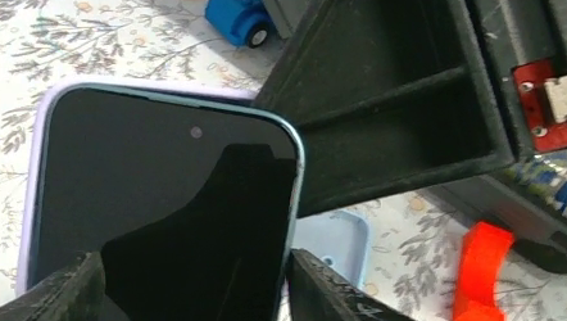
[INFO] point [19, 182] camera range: 37.7cm
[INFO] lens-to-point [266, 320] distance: 14.6cm
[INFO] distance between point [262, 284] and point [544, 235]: 32.5cm
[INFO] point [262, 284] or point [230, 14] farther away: Point [230, 14]
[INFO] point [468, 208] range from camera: 44.0cm
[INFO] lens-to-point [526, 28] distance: 13.2cm
